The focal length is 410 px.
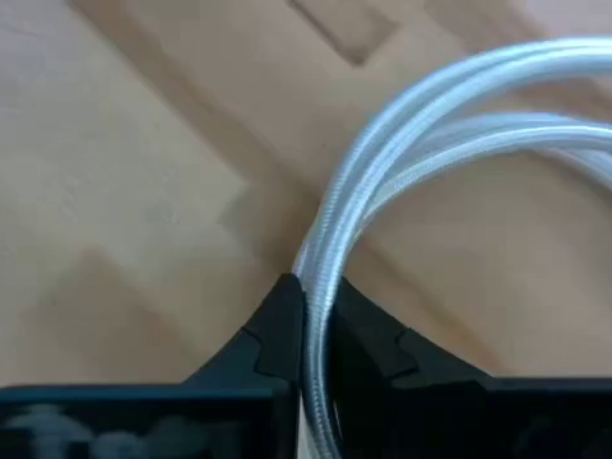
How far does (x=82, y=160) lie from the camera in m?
0.115

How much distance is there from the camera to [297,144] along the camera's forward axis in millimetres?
116

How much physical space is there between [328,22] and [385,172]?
49 mm

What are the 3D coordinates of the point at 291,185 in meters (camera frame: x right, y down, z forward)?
(-0.004, -0.012, 0.116)

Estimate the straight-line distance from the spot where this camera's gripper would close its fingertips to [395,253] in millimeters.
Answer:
25

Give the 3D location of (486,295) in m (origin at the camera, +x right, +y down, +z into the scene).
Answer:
(0.050, 0.018, 0.118)

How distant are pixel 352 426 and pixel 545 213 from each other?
3.21 inches

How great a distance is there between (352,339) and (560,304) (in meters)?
0.076

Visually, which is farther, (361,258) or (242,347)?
(361,258)

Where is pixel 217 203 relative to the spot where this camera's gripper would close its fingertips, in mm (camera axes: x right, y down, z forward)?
(-29, -25, 6)

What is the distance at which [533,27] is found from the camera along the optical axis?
11.8cm

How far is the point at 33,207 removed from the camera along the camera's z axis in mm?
114

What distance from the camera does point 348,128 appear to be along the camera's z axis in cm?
11.7

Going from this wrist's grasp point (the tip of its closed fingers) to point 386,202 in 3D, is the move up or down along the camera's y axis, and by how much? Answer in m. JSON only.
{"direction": "up", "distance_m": 0.025}

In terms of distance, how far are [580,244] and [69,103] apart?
149mm

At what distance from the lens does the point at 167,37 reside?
115mm

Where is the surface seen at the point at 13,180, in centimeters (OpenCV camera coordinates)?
(-8.5, -1.4, 11.4)

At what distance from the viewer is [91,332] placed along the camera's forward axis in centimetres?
11.5

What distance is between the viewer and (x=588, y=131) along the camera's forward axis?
0.110 metres

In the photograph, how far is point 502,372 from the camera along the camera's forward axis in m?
0.118

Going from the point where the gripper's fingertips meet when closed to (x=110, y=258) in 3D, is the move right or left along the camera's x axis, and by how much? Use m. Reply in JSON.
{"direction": "left", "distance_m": 0.060}

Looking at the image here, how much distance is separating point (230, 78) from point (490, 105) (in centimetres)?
7.3

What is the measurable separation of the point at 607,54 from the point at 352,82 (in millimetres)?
63

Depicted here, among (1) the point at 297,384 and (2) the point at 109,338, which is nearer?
(1) the point at 297,384

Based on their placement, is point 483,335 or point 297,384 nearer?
point 297,384
